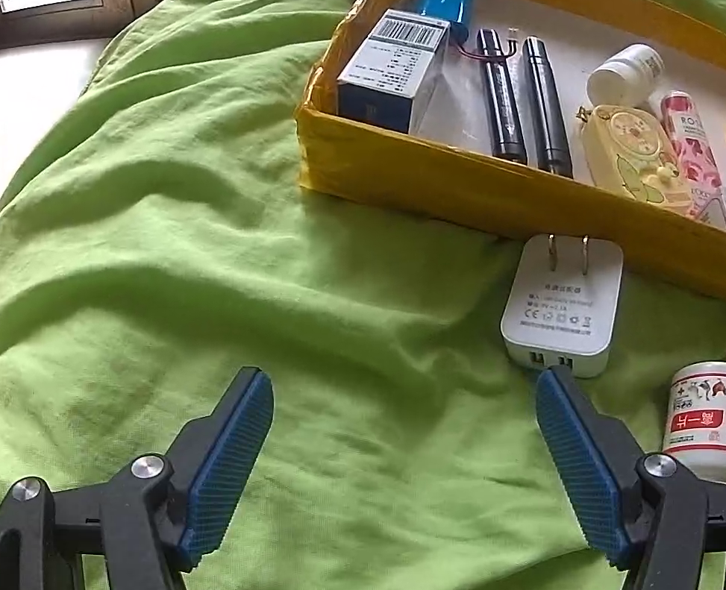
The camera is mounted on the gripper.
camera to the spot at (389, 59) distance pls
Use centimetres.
18 cm from the camera.
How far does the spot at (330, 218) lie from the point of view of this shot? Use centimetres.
About 18 cm from the camera.
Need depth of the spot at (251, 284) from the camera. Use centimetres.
Its depth is about 15 cm.
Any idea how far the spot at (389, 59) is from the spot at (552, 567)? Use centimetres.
Roughly 21 cm.
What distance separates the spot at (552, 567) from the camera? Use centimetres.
Looks like 12 cm.
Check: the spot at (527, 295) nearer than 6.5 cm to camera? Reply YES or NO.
NO
